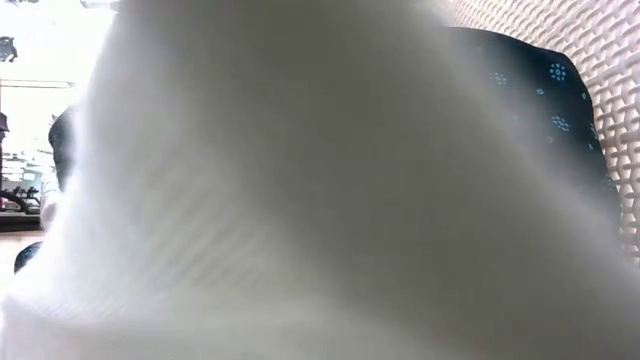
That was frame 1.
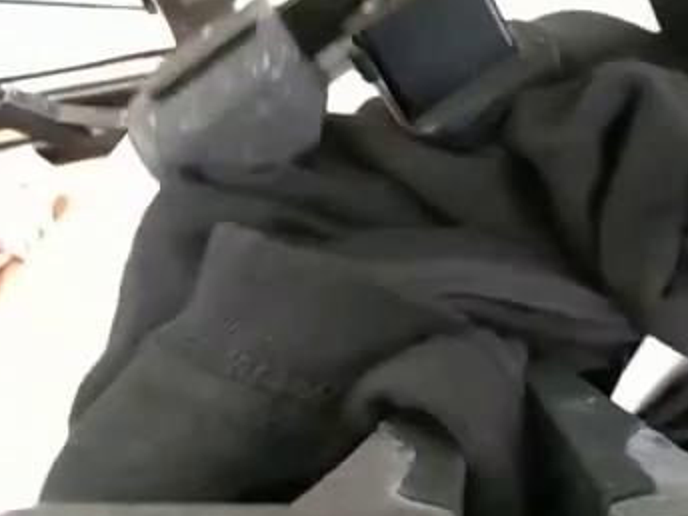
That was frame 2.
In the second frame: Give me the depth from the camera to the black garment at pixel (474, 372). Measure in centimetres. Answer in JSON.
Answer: {"answer_cm": 8.2}
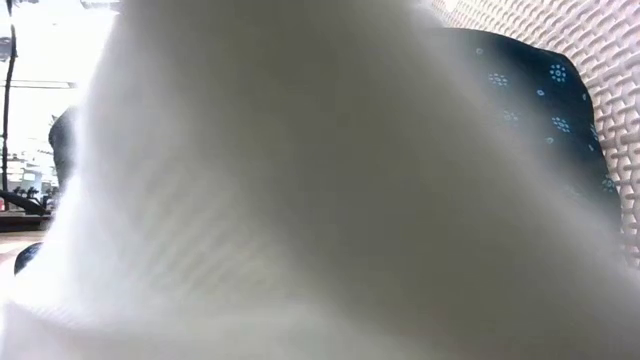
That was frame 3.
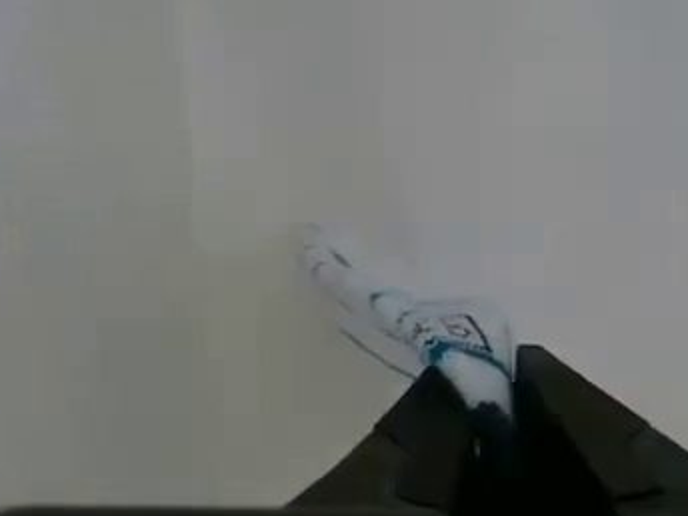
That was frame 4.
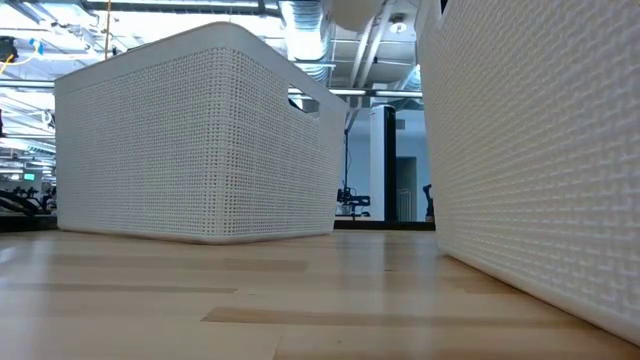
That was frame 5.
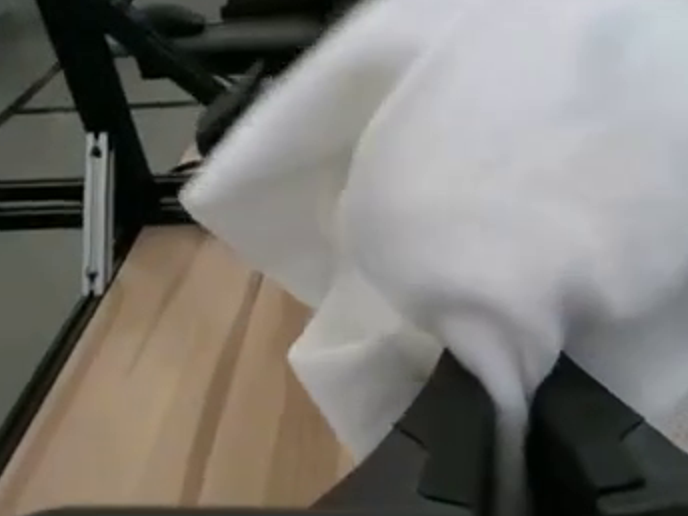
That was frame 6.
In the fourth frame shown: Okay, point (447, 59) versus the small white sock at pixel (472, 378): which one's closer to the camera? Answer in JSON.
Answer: {"answer": "small white sock at pixel (472, 378)"}
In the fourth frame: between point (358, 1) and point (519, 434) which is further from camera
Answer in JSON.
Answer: {"answer": "point (358, 1)"}
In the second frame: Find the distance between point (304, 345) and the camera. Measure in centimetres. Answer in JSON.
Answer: {"answer_cm": 9.0}
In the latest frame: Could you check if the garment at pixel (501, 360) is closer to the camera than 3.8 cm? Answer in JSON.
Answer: {"answer": false}
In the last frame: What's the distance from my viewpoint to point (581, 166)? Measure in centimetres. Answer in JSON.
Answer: {"answer_cm": 10.2}
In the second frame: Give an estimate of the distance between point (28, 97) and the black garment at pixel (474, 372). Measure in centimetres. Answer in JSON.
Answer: {"answer_cm": 50.5}
